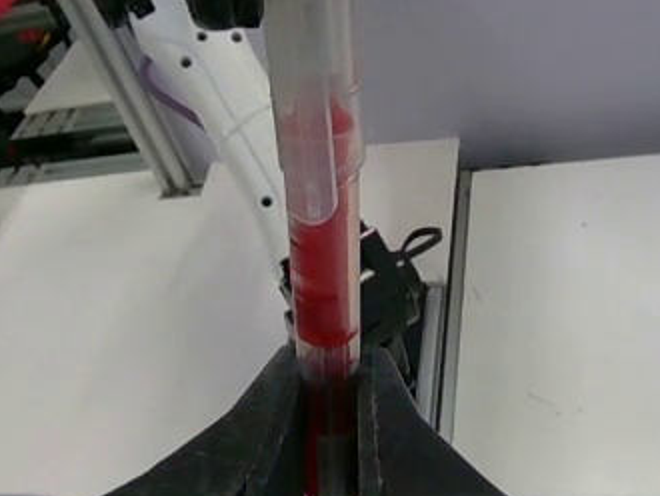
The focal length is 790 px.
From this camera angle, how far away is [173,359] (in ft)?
2.244

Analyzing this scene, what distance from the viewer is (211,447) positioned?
9.4 cm

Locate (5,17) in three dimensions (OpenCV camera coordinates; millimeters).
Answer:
(-541, -384, 1333)

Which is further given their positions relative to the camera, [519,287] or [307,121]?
[519,287]

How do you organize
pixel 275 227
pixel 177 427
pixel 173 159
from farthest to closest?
1. pixel 173 159
2. pixel 177 427
3. pixel 275 227

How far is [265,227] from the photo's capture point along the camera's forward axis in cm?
49.7

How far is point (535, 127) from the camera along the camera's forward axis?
2.488ft

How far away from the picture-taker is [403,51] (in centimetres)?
73.0

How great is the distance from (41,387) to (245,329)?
19.1 cm

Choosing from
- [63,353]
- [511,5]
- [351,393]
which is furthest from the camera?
[63,353]

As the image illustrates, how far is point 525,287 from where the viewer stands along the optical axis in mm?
634

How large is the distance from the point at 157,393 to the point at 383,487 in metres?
0.604

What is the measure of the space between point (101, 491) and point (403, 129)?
1.437 feet

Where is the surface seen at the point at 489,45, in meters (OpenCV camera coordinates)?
(0.144, -0.183, 0.706)

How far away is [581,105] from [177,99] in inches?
15.84

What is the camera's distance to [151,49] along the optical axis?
498 millimetres

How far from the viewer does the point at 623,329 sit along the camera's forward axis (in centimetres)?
57.7

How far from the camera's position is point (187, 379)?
2.172ft

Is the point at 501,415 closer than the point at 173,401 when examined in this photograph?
Yes

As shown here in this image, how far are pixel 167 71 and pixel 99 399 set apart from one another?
312 millimetres

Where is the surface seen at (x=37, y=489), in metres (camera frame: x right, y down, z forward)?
(-0.230, 0.190, 0.622)

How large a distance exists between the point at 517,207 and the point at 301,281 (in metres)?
0.616

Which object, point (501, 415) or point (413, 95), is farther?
point (413, 95)
